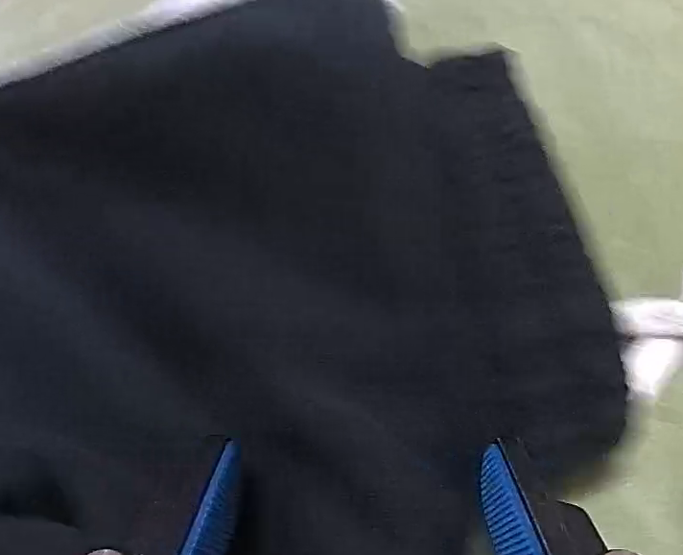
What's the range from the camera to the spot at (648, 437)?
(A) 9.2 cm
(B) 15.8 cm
B
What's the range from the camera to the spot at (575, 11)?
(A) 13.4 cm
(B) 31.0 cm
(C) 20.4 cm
B
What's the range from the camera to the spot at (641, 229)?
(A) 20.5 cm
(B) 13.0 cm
A
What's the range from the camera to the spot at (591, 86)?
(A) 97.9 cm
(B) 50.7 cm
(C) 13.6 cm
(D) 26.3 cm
D
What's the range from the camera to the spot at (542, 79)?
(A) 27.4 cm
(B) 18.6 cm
A
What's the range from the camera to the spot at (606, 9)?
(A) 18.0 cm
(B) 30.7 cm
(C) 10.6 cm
B
